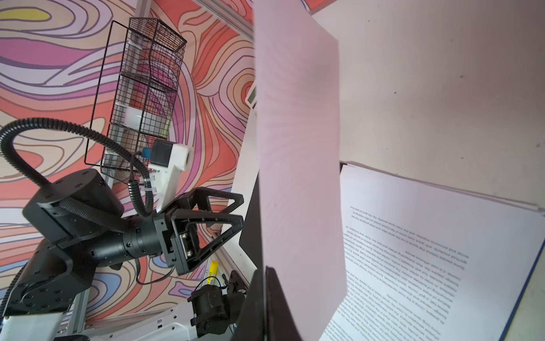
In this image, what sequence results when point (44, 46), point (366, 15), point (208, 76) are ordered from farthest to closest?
1. point (208, 76)
2. point (44, 46)
3. point (366, 15)

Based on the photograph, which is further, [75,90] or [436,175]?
[75,90]

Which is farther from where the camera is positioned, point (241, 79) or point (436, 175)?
point (241, 79)

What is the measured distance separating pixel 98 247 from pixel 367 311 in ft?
1.29

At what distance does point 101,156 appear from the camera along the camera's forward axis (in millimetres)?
543

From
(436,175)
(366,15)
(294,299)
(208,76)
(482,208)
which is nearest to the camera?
(294,299)

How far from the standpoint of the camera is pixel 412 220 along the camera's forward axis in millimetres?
263

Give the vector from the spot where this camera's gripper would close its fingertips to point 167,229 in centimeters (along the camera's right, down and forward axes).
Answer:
(-11.2, 1.6, 13.4)

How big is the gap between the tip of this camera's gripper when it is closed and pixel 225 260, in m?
0.62

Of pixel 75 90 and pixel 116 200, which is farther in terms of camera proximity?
pixel 75 90

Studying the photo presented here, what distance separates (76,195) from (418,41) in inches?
19.96

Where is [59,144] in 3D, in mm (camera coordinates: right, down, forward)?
(-533, -65, 500)

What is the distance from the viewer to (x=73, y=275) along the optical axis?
9.19 inches

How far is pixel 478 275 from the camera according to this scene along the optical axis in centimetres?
20.9

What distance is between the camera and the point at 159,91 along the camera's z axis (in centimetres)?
57.5

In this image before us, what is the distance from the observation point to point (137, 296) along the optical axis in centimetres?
68.4

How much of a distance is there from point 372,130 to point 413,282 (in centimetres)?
21.8

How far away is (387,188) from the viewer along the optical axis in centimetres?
29.3

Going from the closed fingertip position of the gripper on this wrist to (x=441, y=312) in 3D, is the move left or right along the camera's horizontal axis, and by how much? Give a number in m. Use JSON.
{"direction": "right", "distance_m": 0.215}

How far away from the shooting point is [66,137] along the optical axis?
1.658 feet

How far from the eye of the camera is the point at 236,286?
1.821ft

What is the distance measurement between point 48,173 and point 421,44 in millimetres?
855

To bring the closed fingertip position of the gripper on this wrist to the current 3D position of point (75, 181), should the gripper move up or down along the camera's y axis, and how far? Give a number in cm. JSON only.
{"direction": "up", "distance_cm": 3.9}

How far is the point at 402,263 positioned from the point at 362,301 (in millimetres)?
86

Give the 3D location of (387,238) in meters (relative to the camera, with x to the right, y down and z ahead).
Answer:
(0.186, 0.094, 0.282)

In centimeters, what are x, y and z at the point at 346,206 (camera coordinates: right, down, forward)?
(15.1, 6.1, 34.2)

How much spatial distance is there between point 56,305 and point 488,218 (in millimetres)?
524
